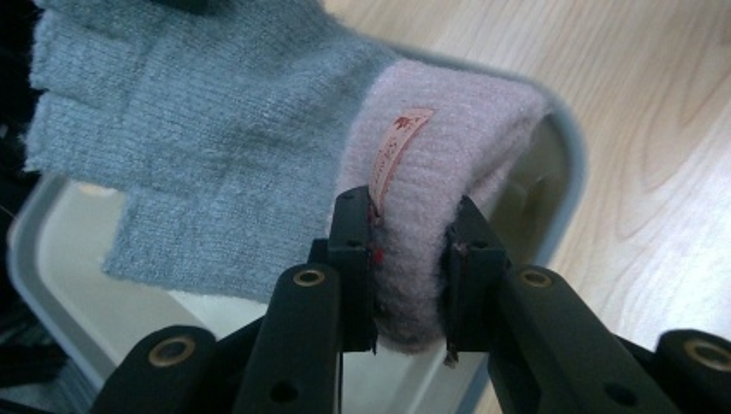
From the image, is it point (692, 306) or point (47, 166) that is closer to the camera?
point (47, 166)

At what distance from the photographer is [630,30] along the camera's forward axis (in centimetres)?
20.9

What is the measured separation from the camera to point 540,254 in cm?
19.0

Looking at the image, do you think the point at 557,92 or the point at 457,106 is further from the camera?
the point at 557,92

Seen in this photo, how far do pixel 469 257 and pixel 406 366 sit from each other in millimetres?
151

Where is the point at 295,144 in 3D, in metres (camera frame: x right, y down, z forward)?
(-0.020, -0.018, 0.108)

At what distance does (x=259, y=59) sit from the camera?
0.340 feet

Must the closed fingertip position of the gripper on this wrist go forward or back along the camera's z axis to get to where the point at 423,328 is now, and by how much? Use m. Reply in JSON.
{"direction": "back", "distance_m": 0.027}

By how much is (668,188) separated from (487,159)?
14.4 cm

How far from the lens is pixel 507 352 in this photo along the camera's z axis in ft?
0.23

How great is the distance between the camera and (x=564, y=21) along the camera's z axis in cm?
22.4

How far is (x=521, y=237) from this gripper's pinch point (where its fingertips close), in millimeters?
112

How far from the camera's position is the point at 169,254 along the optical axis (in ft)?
0.32

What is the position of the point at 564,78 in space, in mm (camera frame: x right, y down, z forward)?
(116, -74, 215)

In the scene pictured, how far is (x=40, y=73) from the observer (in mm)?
114

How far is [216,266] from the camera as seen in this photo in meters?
0.10

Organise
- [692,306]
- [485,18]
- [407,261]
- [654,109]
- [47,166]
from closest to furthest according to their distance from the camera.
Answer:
[407,261]
[47,166]
[692,306]
[654,109]
[485,18]

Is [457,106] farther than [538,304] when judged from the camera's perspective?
Yes

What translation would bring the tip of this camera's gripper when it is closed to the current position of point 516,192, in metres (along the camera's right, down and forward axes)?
(0.073, -0.014, 0.092)

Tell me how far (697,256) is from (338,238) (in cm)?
18.7

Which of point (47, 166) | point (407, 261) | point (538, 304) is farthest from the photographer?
point (47, 166)

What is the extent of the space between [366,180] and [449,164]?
0.02m

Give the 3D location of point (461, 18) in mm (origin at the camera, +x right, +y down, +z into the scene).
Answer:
(66, -127, 250)

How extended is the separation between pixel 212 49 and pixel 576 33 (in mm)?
214

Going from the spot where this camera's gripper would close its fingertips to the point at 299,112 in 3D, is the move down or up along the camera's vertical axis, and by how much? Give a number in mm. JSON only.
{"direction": "up", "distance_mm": 33}

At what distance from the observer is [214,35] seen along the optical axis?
0.10 metres

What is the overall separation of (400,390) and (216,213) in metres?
0.15
